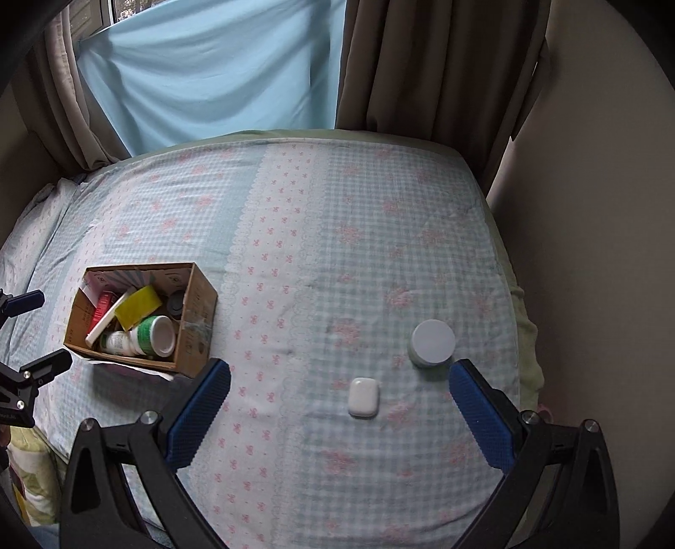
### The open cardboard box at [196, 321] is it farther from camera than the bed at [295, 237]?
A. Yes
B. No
B

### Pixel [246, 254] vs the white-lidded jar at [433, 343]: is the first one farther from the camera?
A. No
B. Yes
B

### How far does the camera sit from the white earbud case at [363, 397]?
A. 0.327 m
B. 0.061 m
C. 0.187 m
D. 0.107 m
A

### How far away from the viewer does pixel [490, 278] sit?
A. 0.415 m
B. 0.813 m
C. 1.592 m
A

